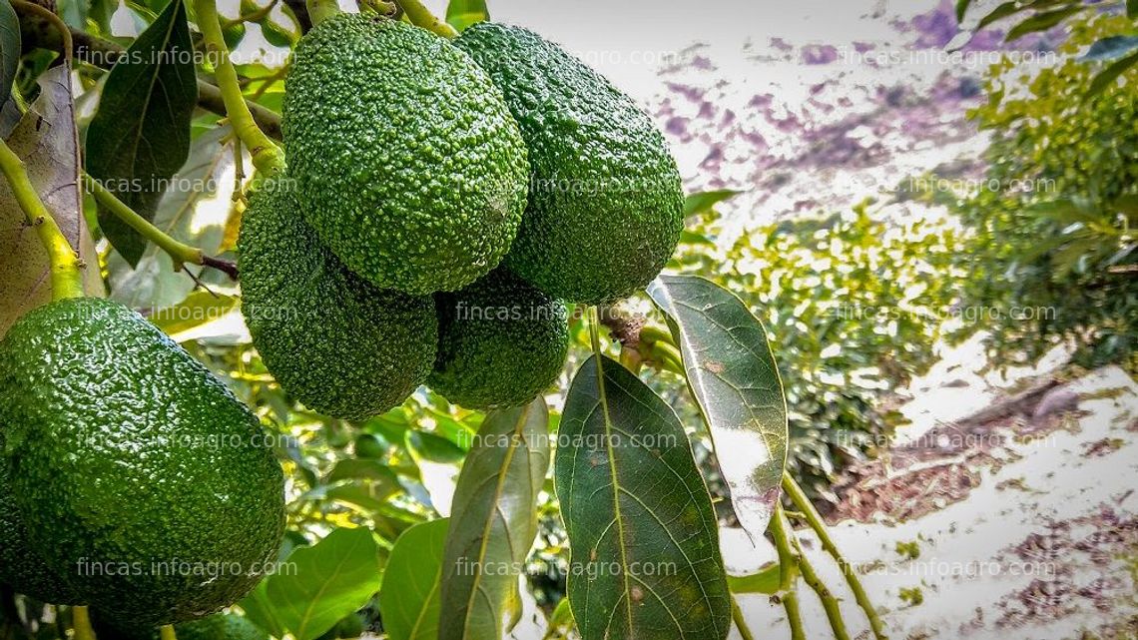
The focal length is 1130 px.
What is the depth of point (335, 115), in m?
0.34
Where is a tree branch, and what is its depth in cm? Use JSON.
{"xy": [115, 51], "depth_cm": 47.3}
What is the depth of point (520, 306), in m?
0.40
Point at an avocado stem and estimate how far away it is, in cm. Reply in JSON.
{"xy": [154, 232], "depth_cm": 41.3}
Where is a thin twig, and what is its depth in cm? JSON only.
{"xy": [834, 552], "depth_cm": 49.4}
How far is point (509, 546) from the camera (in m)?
0.48
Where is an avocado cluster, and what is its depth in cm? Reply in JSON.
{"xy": [447, 216], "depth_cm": 33.2}
